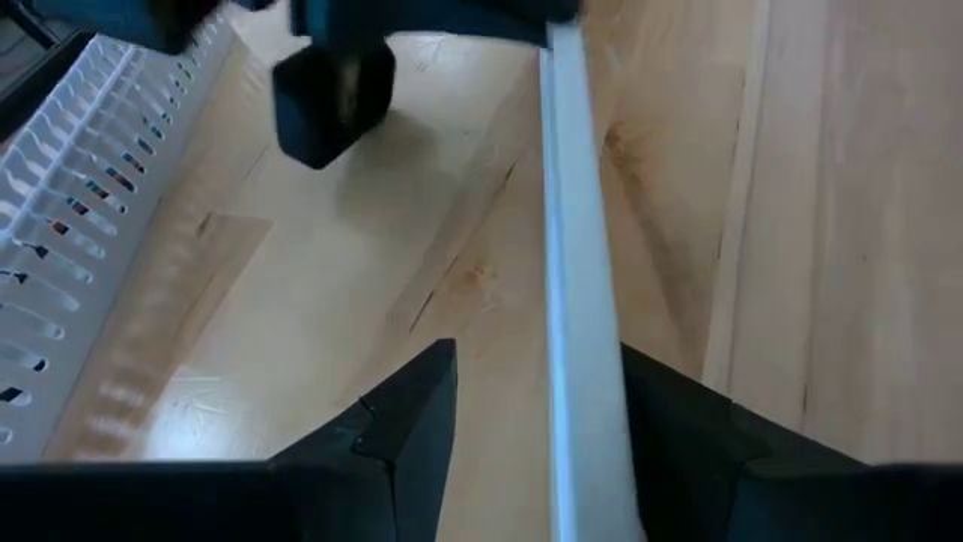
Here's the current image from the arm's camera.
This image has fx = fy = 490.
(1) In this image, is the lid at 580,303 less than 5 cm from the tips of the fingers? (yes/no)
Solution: Yes
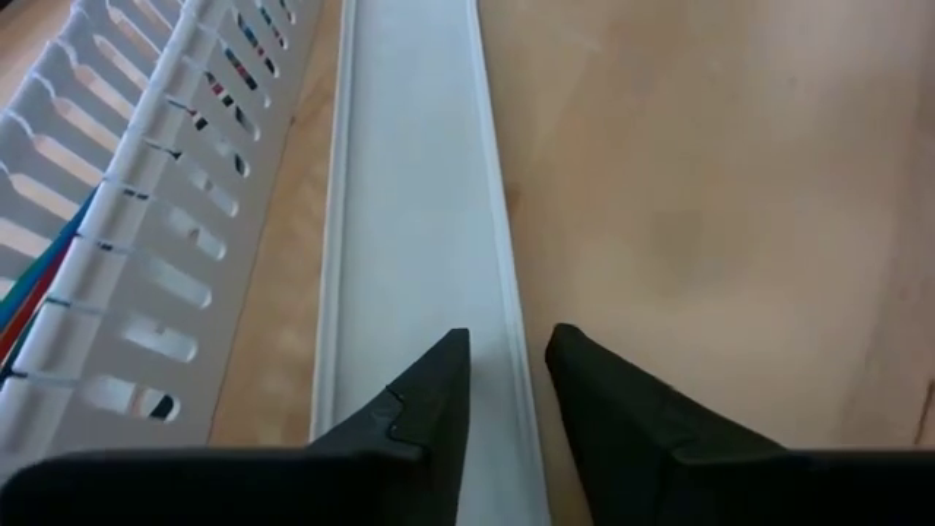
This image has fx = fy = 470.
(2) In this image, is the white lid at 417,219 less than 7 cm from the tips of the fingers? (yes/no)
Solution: Yes
